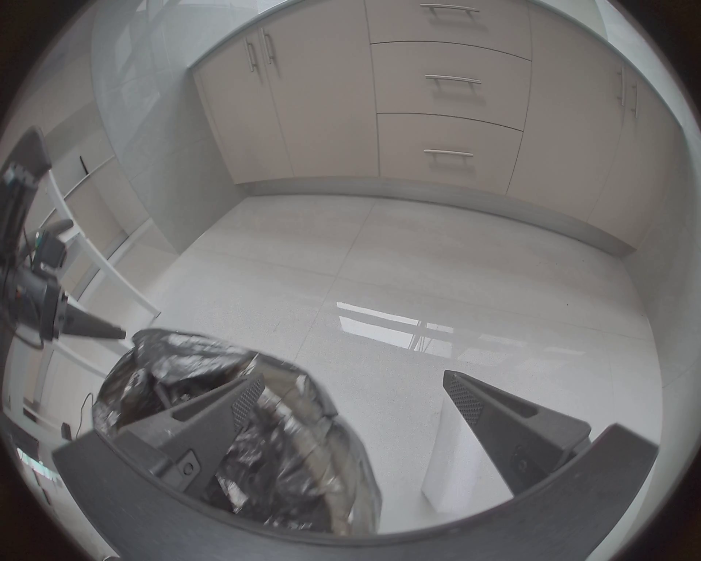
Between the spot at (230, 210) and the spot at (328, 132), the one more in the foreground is the spot at (328, 132).
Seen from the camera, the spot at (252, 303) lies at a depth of 47.2 cm.
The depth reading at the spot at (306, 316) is 42.8 cm.
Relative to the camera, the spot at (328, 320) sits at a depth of 41.6 cm.
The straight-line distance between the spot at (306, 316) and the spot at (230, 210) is 86.5 cm.
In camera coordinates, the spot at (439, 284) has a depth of 44.1 cm.
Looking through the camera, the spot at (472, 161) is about 46.8 cm away.
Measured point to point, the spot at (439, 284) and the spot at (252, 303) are 48.5 cm apart.
